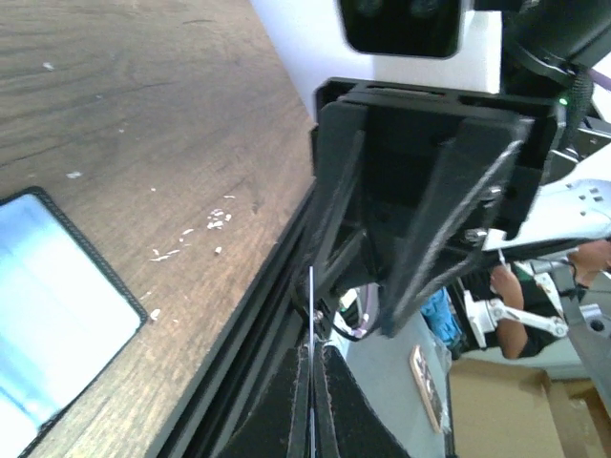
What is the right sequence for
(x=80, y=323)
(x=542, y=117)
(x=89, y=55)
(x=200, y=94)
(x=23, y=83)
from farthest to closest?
(x=200, y=94), (x=89, y=55), (x=23, y=83), (x=80, y=323), (x=542, y=117)

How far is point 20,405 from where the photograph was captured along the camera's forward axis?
0.169m

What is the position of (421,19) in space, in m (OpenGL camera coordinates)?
(0.038, 0.072, -0.125)

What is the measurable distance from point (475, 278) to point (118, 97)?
1.448 metres

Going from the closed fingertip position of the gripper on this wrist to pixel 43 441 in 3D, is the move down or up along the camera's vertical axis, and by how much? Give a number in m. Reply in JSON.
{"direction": "down", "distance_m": 0.066}

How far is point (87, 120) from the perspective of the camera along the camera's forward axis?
260 millimetres

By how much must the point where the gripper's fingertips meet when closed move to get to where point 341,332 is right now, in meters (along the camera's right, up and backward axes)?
(0.040, -0.092, -0.378)

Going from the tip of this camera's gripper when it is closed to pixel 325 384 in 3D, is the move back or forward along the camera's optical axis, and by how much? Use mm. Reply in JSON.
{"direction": "back", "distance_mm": 24}

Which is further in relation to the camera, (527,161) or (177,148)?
(177,148)

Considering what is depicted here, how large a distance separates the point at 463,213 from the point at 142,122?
27.5 centimetres

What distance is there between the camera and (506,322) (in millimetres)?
1321

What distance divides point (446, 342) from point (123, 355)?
2.751ft

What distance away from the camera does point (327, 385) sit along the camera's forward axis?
7.0cm

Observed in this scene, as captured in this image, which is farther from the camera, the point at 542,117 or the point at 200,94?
the point at 200,94

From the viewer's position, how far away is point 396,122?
0.147 metres

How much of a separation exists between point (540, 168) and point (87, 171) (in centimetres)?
26.1

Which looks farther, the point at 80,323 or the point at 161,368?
the point at 161,368

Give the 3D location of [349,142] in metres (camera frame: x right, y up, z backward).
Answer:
(0.015, 0.034, -0.141)

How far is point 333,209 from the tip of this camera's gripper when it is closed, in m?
0.058

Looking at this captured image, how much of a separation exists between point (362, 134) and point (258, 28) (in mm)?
532

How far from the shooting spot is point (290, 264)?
436mm

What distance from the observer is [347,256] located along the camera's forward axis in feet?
0.549

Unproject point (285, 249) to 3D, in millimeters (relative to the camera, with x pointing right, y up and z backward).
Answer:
(-27, -20, -440)

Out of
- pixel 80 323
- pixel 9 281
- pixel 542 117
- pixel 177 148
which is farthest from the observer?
pixel 177 148

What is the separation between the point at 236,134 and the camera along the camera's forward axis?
427mm

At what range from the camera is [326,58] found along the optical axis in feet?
2.147

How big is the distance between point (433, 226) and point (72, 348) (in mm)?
191
